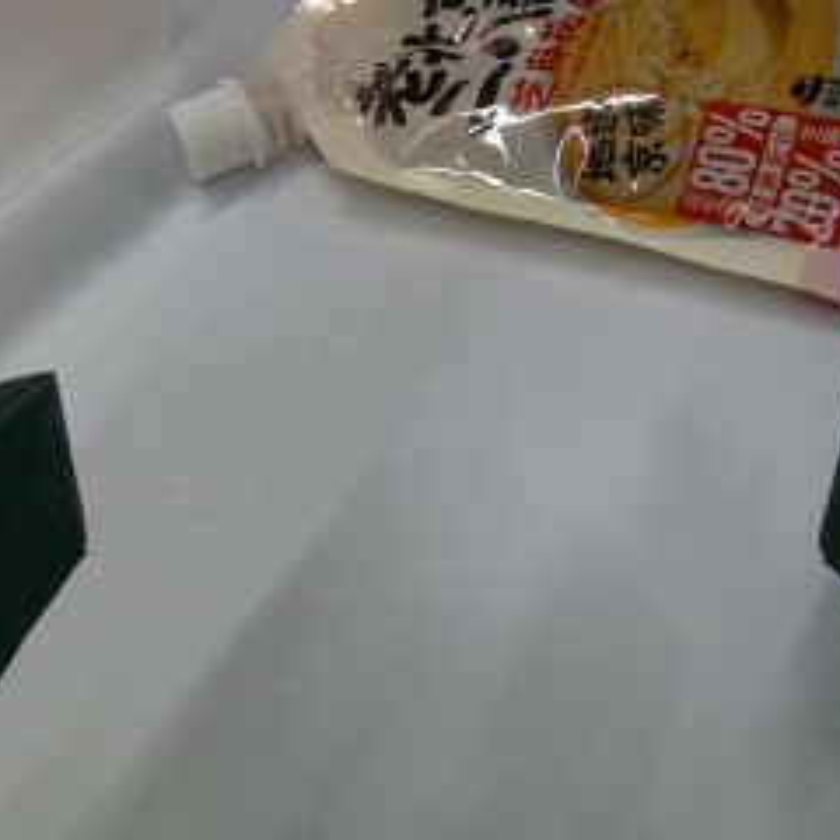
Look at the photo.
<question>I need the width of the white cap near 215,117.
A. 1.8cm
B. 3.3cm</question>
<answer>A.</answer>
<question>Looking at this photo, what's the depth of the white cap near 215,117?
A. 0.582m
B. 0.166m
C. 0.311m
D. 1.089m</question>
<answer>B.</answer>
